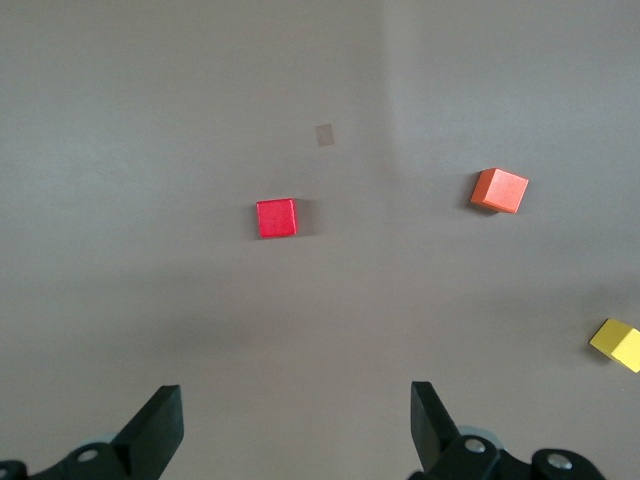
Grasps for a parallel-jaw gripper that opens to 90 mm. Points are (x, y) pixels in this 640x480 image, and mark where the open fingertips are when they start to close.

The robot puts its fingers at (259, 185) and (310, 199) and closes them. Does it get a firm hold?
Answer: No

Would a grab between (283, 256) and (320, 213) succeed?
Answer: No

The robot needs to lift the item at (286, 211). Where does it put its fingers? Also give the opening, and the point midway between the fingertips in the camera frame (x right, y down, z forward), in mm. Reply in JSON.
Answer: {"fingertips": [[254, 220], [303, 215]], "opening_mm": 70, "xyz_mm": [-63, -39, 558]}

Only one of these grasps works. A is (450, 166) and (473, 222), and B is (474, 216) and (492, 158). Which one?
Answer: B

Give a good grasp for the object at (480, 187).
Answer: [[485, 219], [505, 163]]

